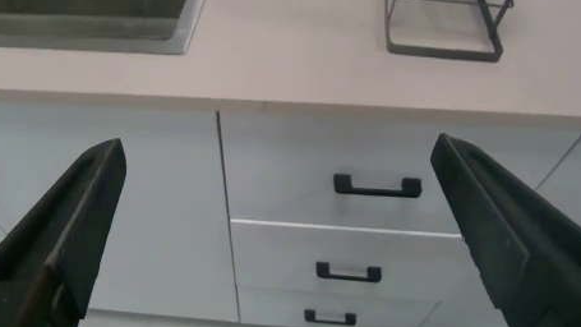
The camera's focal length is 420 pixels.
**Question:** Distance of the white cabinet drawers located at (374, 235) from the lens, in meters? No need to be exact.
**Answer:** It's roughly 0.59 meters from the lens.

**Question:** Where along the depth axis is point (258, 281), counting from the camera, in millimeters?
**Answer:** 715 millimeters from the camera.

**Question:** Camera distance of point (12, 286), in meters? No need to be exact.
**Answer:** It's about 0.07 meters away.

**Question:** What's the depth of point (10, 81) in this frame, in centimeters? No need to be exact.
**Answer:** Roughly 39 centimeters from the viewpoint.

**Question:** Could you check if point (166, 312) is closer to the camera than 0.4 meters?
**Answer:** no

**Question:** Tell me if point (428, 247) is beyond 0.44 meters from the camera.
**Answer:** yes

